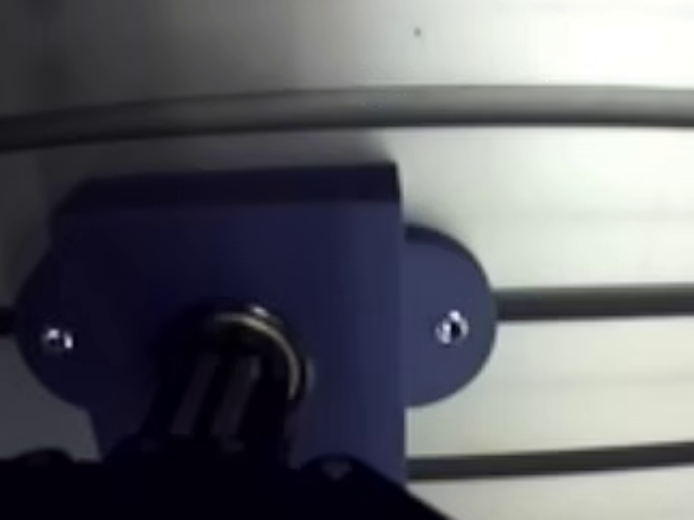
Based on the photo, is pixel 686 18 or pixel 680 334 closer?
pixel 686 18

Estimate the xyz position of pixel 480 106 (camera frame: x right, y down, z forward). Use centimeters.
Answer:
(3.0, -3.5, 18.4)

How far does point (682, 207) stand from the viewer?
0.614ft

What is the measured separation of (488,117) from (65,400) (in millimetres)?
126

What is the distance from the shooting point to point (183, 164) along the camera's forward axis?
186mm

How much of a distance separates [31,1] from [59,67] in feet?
0.056

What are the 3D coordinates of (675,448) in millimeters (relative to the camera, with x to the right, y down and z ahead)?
(96, 54, 222)

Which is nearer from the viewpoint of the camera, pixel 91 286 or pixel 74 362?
pixel 91 286

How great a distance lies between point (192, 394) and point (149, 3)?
84mm

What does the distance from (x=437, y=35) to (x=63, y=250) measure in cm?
9.2

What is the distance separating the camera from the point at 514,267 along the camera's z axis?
0.638ft

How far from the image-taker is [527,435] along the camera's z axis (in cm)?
21.4

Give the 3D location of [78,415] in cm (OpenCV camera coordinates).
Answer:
(-7.4, 4.2, 21.5)

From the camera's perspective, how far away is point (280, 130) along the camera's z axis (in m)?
0.185

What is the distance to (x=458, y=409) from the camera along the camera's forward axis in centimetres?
21.1

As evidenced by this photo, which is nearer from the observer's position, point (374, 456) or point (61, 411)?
point (374, 456)

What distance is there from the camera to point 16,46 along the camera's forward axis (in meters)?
0.174

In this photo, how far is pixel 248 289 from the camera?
0.567ft

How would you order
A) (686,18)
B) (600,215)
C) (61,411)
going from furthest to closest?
(61,411), (600,215), (686,18)

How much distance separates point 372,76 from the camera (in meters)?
0.176

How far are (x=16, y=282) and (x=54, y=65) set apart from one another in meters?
0.058

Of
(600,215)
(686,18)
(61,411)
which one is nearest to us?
(686,18)

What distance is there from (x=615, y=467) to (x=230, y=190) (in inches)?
5.29
